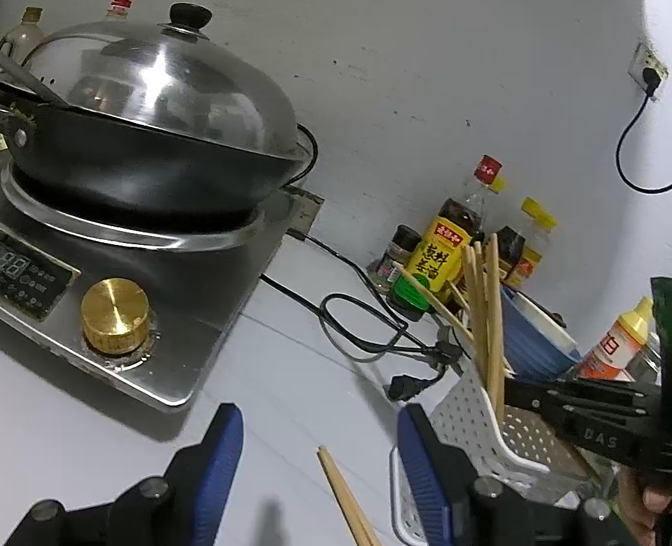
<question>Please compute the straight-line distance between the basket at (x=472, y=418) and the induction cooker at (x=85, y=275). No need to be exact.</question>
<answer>27 centimetres</answer>
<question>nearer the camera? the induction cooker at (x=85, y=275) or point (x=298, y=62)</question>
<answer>the induction cooker at (x=85, y=275)</answer>
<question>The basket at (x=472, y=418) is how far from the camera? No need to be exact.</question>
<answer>23 centimetres</answer>
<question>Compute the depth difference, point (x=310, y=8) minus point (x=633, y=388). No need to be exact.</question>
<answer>30 centimetres</answer>
